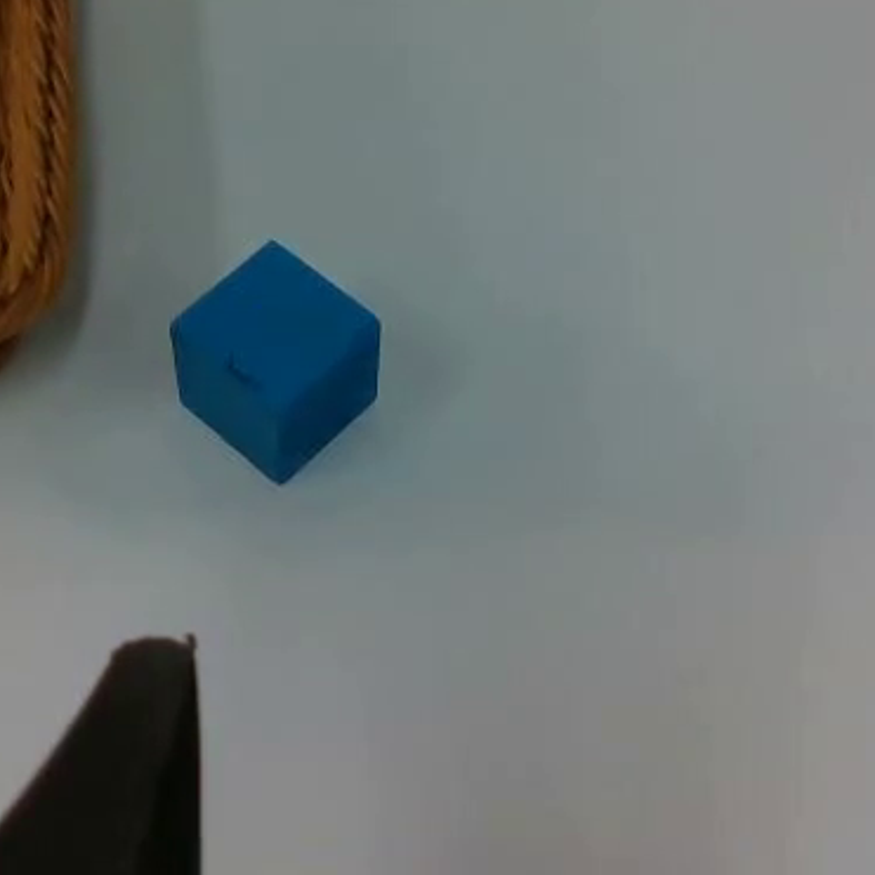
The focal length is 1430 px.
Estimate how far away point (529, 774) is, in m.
0.43
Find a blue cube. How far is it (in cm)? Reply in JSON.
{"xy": [274, 350], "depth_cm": 45.6}
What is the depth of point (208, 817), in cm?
42.4
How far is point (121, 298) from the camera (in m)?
0.53
